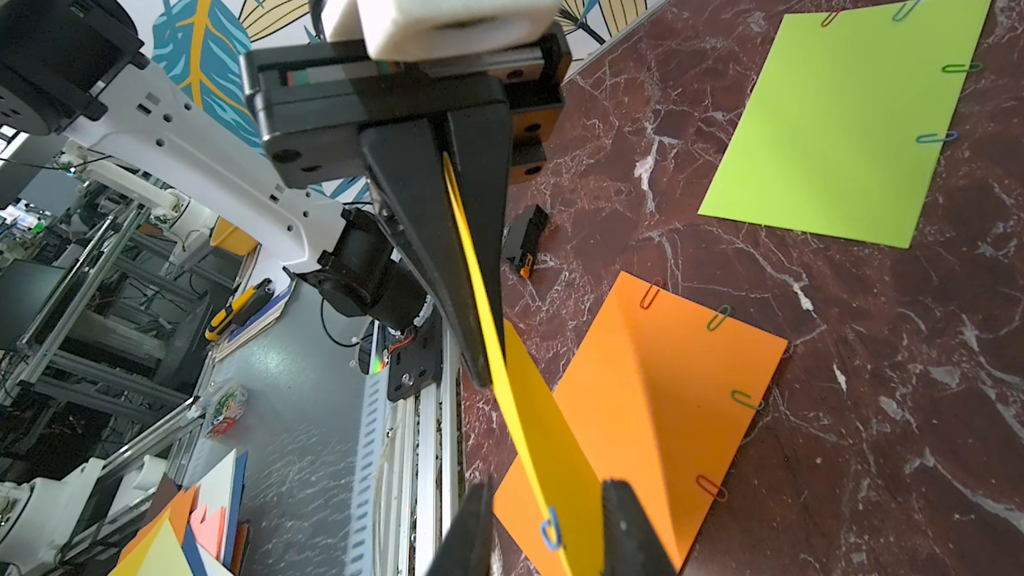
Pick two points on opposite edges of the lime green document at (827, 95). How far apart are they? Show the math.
Real size ≈ 15.3 cm
Endpoints: (762, 73), (944, 134)
Size in the image = sqrt((944 - 762)^2 + (134 - 73)^2) = 192 px
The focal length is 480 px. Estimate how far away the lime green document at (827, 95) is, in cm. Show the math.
Distance = focal length * real size / size in the image = 480 * 15.3 / 192 = 38.2 cm
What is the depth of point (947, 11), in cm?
36.8
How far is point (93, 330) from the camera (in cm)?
200.6
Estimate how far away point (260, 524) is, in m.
0.538
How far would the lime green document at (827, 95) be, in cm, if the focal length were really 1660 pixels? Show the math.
Distance = focal length * real size / size in the image = 1660 * 15.3 / 192 = 132.3 cm
